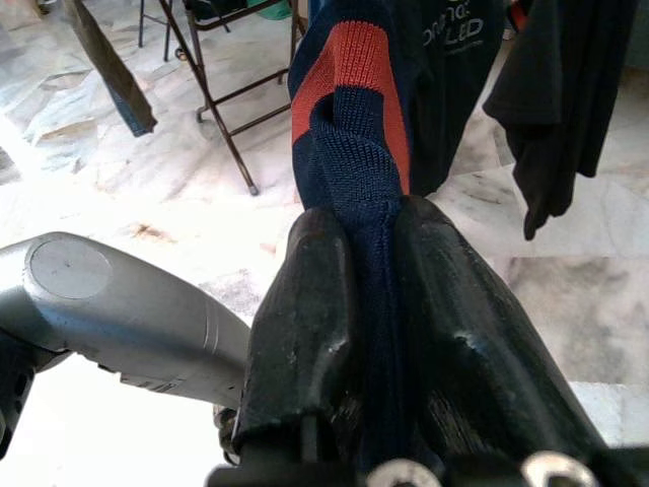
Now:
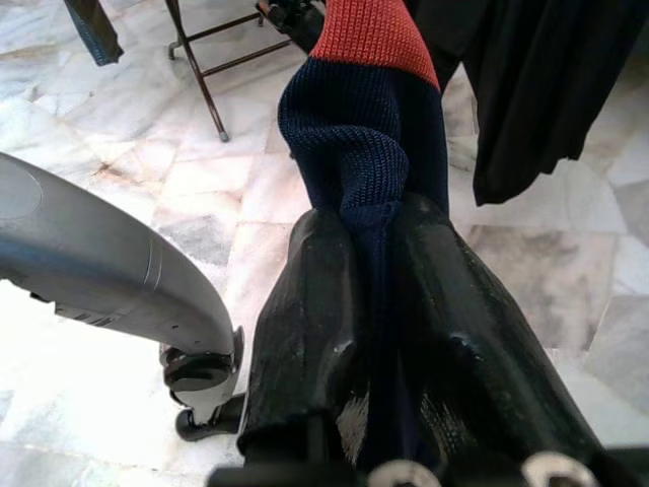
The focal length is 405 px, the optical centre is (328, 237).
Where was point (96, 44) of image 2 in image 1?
[133, 117]
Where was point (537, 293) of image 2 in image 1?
[591, 325]
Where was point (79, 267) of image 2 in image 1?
[145, 338]
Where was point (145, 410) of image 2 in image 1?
[194, 473]
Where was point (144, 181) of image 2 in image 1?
[181, 239]
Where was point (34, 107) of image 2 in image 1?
[77, 178]
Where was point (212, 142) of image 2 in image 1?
[242, 196]
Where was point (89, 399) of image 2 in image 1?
[138, 463]
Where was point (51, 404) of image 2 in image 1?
[101, 470]
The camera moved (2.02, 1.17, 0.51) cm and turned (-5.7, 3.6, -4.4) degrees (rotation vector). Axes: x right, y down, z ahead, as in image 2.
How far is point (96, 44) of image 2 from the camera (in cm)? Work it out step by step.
Match in image 1: (133, 117)
Lens distortion: small
Corrected for the turn = (133, 117) rotated by (5.7, -3.6, 4.4) degrees = (105, 50)
Parallax in x = 105 - 96 = 9 px, too small to triangulate
Estimated depth ≈ 92.6 cm
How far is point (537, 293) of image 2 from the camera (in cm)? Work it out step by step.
Match in image 1: (591, 325)
Lens distortion: small
Corrected for the turn = (591, 325) rotated by (5.7, -3.6, 4.4) degrees = (546, 299)
Parallax in x = 546 - 537 = 9 px, too small to triangulate
Estimated depth ≈ 83.7 cm
